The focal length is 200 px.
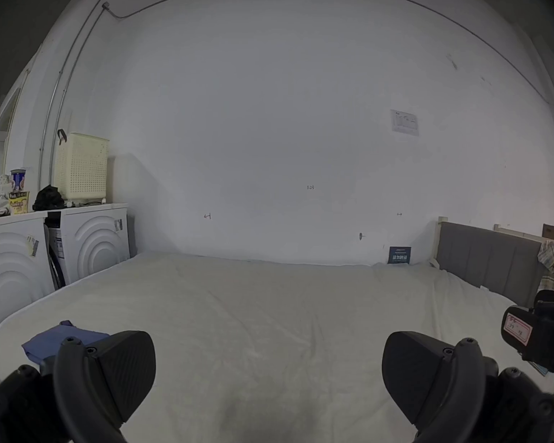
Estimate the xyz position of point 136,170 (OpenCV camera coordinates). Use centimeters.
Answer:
(-105.1, -40.1, 127.1)

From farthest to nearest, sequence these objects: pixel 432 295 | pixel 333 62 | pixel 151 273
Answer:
pixel 333 62 > pixel 151 273 > pixel 432 295

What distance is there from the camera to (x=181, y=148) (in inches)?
48.73

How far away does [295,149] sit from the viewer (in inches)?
47.19

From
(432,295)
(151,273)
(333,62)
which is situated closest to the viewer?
(432,295)

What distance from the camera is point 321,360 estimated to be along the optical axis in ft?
1.31

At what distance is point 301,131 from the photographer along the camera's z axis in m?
1.19

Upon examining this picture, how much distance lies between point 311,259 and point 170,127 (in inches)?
52.57

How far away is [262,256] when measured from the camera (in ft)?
4.14

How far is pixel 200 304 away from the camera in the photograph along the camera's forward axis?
617 mm

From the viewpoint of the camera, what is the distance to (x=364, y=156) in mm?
1176

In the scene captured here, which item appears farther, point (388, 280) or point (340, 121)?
point (340, 121)

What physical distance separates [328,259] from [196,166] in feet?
3.42

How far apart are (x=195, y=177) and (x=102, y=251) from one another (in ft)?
2.53

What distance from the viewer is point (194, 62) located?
1.17 metres

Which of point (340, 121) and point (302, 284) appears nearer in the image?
point (302, 284)

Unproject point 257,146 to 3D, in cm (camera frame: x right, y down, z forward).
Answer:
(-11.7, -46.6, 121.0)

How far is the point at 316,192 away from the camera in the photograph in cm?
121.4

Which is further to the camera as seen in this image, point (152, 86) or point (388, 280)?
point (152, 86)

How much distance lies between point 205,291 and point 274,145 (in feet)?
3.03

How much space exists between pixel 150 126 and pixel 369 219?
1683 mm

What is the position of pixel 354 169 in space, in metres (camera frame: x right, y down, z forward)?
(0.483, -0.327, 1.188)

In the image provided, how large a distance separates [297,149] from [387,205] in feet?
2.20
